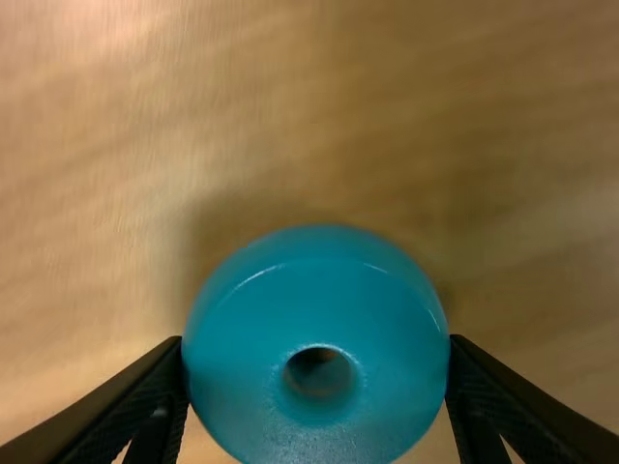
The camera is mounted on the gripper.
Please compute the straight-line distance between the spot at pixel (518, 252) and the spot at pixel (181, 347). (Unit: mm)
Approximately 85 mm.

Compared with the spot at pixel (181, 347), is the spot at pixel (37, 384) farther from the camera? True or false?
True.

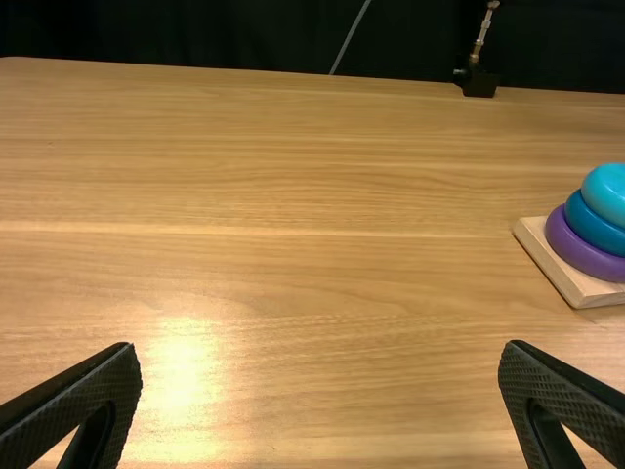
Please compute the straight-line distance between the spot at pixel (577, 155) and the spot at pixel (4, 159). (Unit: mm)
Approximately 613 mm.

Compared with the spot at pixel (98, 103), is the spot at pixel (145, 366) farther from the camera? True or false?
False.

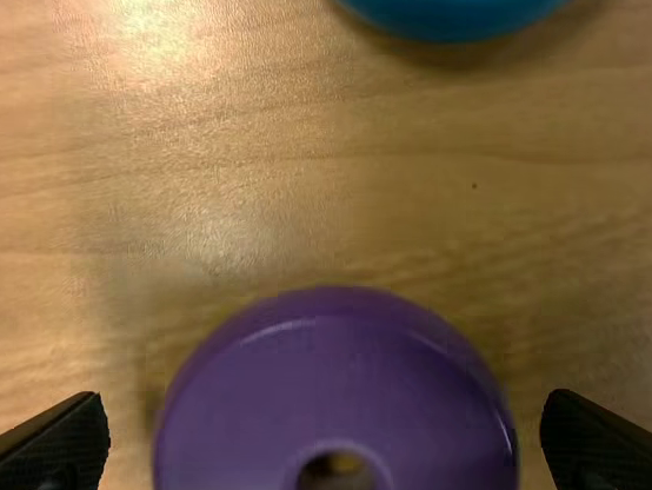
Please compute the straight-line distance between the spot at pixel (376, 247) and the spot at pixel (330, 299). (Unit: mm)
Approximately 20 mm.

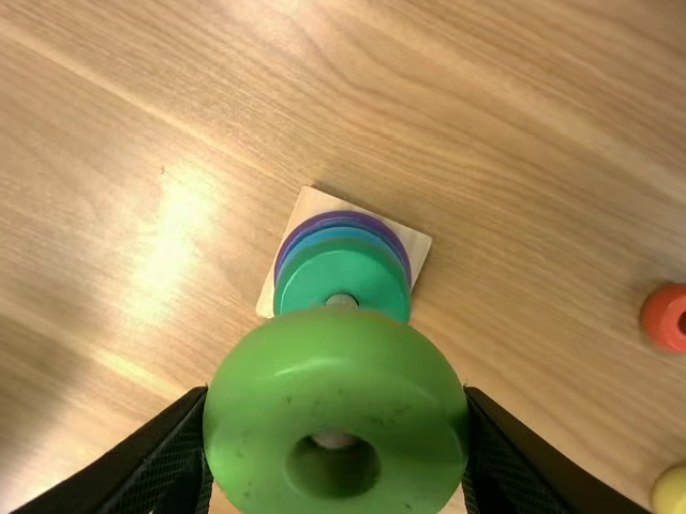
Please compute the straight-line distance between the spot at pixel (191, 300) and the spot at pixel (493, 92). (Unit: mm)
Approximately 232 mm.

